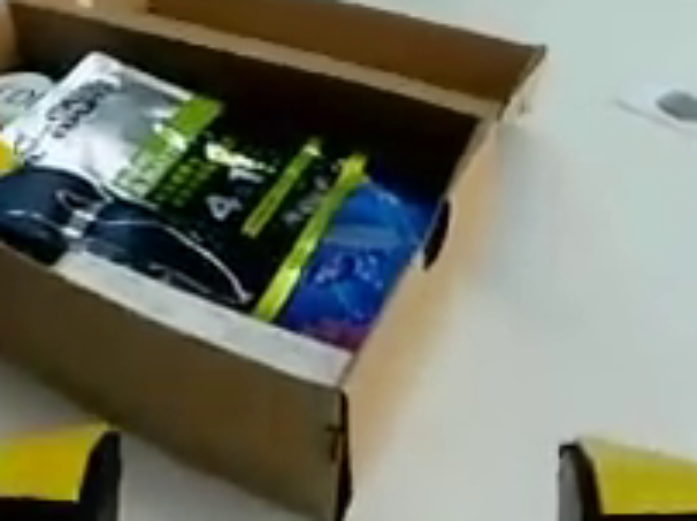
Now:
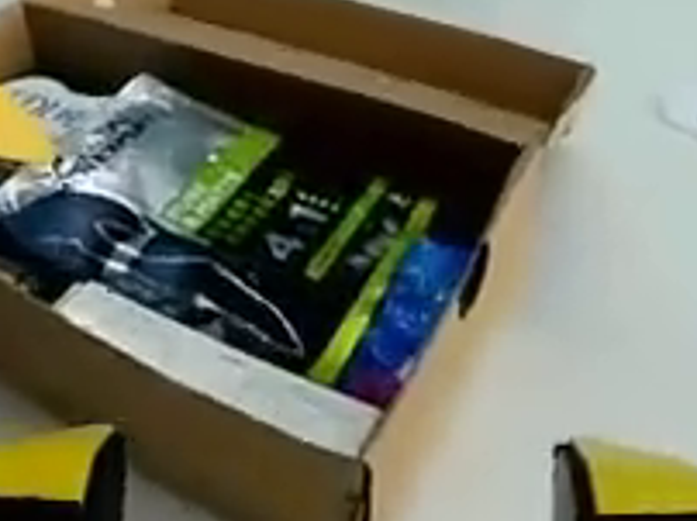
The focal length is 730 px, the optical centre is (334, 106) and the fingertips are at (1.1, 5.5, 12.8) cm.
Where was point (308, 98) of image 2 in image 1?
[276, 79]
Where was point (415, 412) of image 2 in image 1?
[383, 357]
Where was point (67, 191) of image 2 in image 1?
[28, 167]
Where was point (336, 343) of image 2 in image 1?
[272, 291]
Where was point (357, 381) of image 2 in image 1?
[328, 328]
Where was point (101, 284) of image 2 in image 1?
[77, 249]
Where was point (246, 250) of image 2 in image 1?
[190, 211]
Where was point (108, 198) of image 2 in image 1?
[66, 170]
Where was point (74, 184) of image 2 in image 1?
[34, 160]
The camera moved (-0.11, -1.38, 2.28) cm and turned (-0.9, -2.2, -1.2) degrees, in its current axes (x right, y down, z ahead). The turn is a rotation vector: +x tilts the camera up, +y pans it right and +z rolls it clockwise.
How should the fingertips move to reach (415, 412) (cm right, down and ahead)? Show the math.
In image 1: (383, 357)
Lens distortion: too large to triangulate
Estimated depth: about 20.6 cm
Right of the camera: about 2.5 cm
Down from the camera: about 9.3 cm
From the fingertips = (right, down, depth) - fingertips = (2.5, 9.3, 20.6) - (1.1, 5.5, 12.8) = (1.4, 3.8, 7.8) cm
Between the fingers? no
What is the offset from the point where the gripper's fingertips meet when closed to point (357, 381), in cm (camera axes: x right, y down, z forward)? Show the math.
In image 1: (328, 328)
Lens distortion: too large to triangulate
Estimated depth: about 22.5 cm
Right of the camera: about 0.7 cm
Down from the camera: about 8.9 cm
From the fingertips = (right, down, depth) - fingertips = (0.7, 8.9, 22.5) - (1.1, 5.5, 12.8) = (-0.4, 3.4, 9.7) cm
Between the fingers? no
